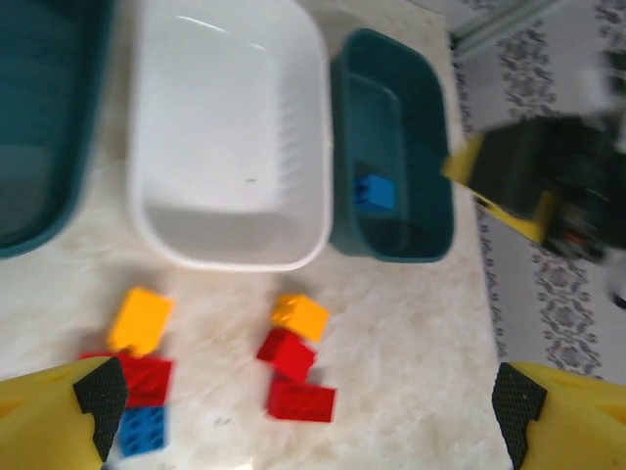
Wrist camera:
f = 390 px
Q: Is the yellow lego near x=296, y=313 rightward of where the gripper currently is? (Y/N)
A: N
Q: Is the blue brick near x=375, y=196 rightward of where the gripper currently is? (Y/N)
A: Y
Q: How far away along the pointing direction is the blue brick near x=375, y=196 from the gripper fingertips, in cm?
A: 32.7
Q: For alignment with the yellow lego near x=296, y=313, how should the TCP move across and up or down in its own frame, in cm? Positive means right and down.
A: (-1.1, 14.0)
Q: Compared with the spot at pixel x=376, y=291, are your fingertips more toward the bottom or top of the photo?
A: bottom
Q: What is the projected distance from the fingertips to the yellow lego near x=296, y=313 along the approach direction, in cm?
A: 21.2
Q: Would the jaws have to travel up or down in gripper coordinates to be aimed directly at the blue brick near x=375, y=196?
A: down
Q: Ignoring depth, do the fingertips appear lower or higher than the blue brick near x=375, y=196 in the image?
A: lower
